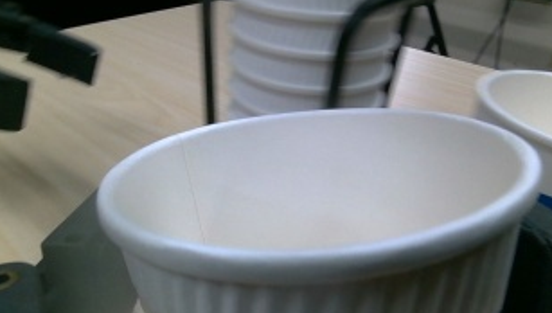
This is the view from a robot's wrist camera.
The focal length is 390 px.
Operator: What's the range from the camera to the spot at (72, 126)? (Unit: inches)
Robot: 11.8 in
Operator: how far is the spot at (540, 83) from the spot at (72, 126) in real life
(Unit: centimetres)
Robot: 30.5 cm
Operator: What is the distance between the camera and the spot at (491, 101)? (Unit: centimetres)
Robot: 16.0 cm
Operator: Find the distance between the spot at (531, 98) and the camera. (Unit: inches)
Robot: 7.7 in
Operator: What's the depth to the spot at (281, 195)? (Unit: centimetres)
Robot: 9.7 cm
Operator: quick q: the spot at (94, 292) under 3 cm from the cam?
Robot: no
